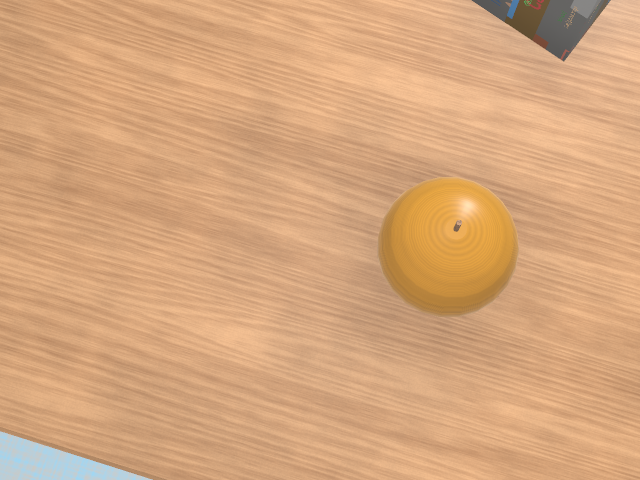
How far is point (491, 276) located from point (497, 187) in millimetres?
80

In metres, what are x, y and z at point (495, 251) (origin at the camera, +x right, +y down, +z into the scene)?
(0.079, 0.005, 0.436)

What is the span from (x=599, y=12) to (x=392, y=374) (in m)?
0.222

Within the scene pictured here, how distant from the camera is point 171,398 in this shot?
0.474 metres

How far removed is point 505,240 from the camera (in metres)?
0.440

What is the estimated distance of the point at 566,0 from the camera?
0.475 m

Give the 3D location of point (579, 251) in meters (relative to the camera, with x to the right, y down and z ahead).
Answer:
(0.132, 0.006, 0.494)

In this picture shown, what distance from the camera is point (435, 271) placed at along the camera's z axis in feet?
1.423

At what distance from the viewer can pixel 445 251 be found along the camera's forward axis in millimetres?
432

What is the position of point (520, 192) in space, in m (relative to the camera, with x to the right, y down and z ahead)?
(0.103, -0.025, 0.503)

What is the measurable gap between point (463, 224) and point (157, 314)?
16.0cm

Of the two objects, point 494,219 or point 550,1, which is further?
point 550,1

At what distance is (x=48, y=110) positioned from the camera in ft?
1.690

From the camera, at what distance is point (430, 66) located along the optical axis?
1.713 feet

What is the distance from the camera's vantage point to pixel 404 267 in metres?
0.440

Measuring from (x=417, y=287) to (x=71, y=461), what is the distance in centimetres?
95.1

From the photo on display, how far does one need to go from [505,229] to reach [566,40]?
12.4cm

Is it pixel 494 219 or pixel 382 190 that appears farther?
pixel 382 190

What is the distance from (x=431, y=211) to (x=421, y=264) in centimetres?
2.4

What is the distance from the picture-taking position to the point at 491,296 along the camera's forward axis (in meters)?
0.447
